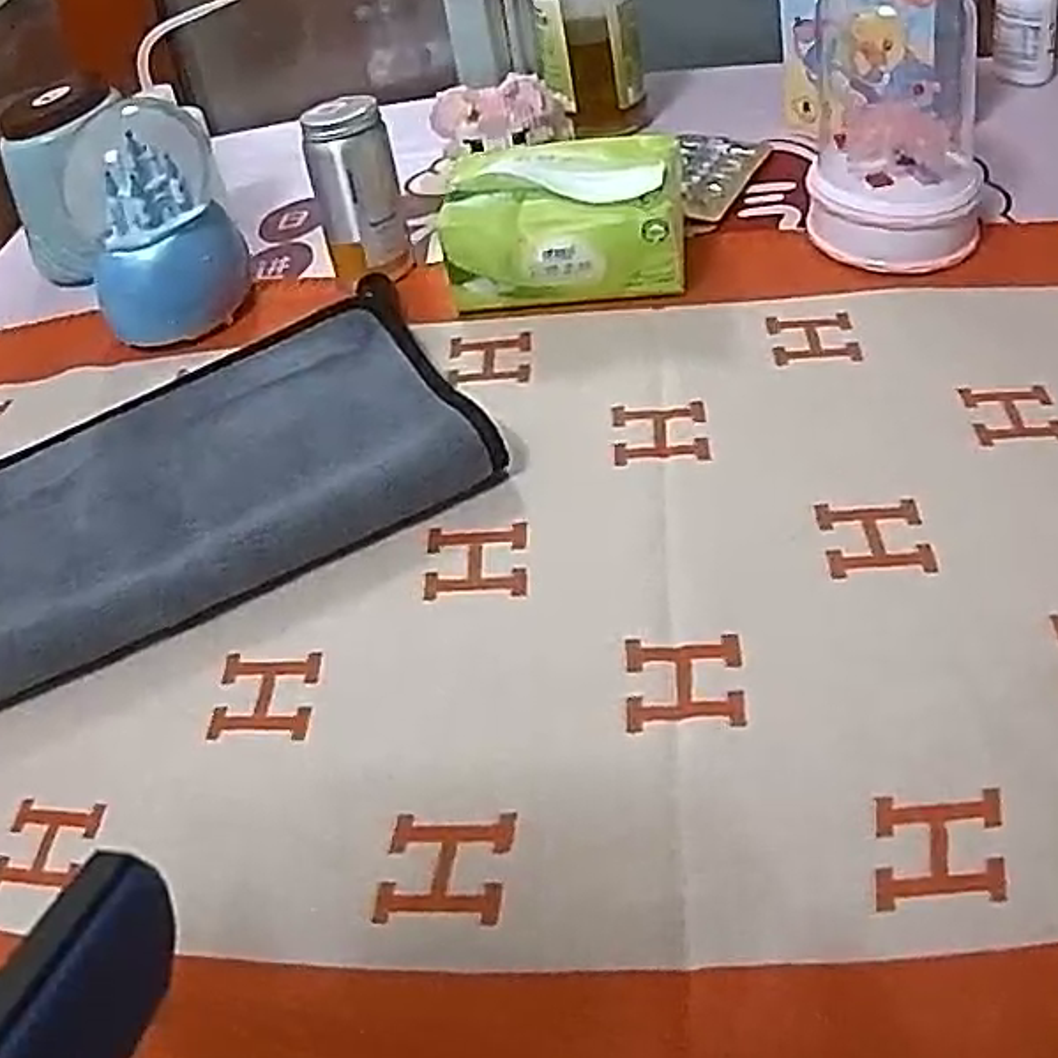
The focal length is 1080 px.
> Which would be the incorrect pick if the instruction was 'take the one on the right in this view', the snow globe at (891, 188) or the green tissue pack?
the green tissue pack
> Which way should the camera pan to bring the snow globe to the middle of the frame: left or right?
right
